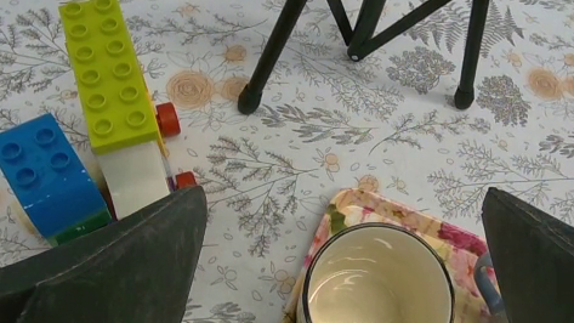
Suppose a robot must pull the cream mug at (376, 295), not push it, so it lines up with the image centre. Which side of the cream mug at (376, 295) should the gripper hold, left or right?
1. right 2. left
Answer: 2
Which way should the cream mug at (376, 295) slide to get closer to the centre of the photo, right or left?
1. left 2. right
Answer: 1
